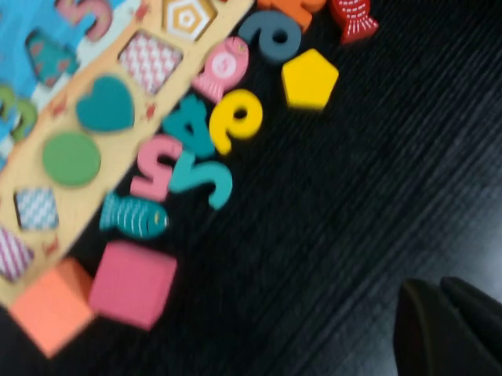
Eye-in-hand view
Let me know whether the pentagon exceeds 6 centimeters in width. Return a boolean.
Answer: False
